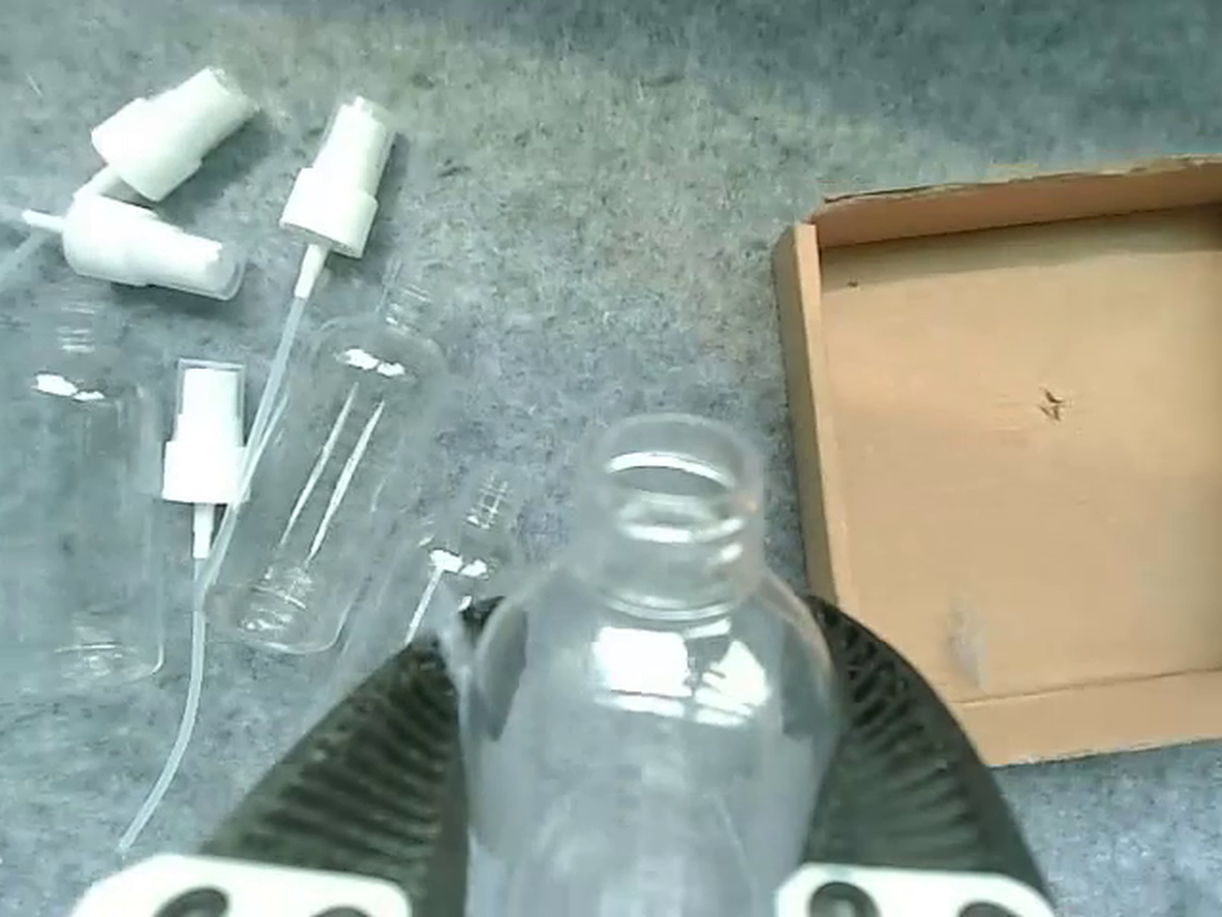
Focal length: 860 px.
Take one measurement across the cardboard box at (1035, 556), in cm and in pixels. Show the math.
True span ~ 15.4 cm
Endpoints: (993, 183), (1058, 758)
Span in the image = sqrt((1058 - 993)**2 + (758 - 183)**2) = 579 px
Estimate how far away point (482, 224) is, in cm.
25.7
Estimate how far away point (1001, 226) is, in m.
0.257
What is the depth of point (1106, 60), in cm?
25.6
